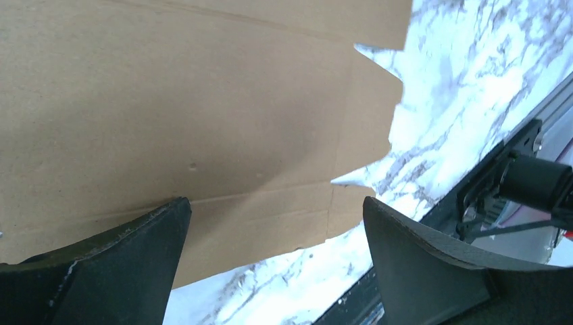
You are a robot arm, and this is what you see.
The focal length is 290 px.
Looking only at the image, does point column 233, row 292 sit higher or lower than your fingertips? lower
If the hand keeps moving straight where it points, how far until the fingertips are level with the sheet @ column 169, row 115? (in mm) 23
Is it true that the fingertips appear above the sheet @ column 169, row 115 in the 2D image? no
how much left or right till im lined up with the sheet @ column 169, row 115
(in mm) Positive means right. -48
